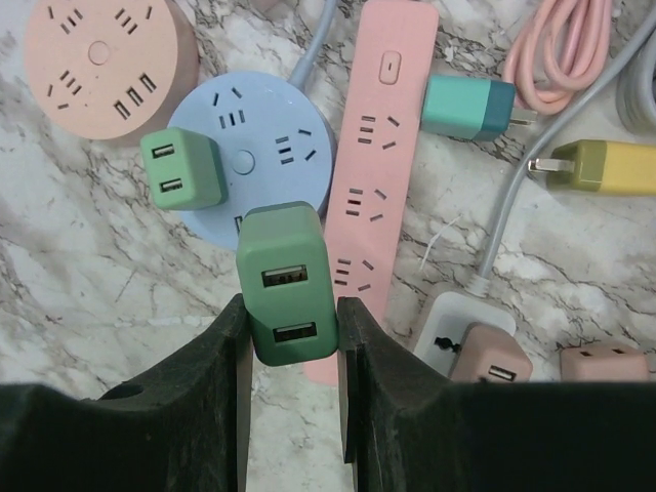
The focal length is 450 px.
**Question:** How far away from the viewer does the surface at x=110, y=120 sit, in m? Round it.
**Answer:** The surface at x=110, y=120 sits about 0.28 m away.

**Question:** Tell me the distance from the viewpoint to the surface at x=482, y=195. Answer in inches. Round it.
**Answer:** I'd estimate 11 in.

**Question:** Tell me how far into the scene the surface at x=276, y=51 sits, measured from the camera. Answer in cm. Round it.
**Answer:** It's 29 cm away.

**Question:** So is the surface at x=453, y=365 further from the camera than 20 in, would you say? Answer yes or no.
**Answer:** No.

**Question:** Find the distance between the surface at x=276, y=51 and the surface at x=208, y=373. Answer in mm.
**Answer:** Around 254 mm, point to point.

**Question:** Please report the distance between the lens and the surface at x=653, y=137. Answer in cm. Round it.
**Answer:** That's 26 cm.

